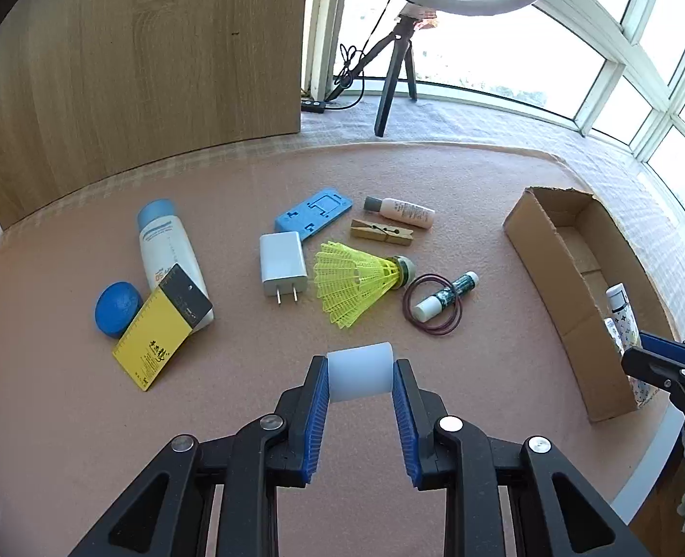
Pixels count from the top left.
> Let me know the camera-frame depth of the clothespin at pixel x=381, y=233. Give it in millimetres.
I'd say 276 mm.
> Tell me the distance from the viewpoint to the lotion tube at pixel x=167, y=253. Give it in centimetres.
About 21.9 cm from the camera.
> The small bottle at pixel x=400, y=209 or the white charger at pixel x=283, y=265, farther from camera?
It's the small bottle.
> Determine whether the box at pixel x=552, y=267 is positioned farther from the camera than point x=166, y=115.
No
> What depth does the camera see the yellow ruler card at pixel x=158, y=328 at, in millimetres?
Estimated at 195 mm.
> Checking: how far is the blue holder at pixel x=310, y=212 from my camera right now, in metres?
Its depth is about 0.287 m.
